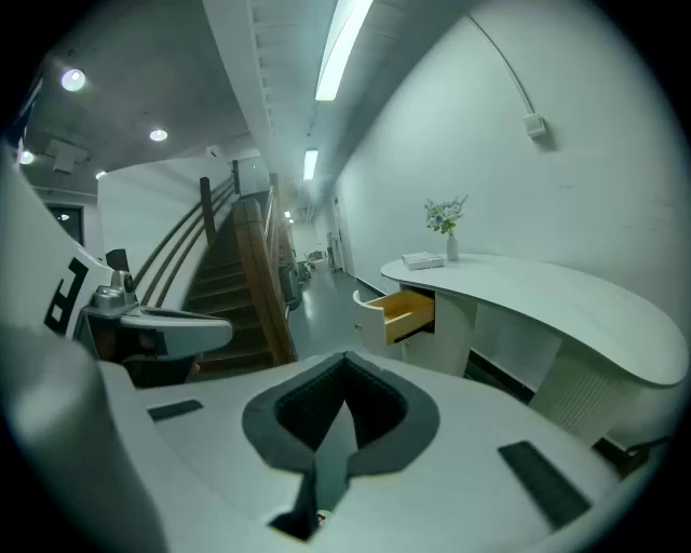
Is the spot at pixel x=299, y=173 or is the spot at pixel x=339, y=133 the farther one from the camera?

The spot at pixel x=299, y=173

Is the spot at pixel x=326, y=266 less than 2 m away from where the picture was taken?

No

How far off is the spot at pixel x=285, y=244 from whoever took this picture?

2.84 m

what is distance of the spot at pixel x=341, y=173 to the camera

2.81 m

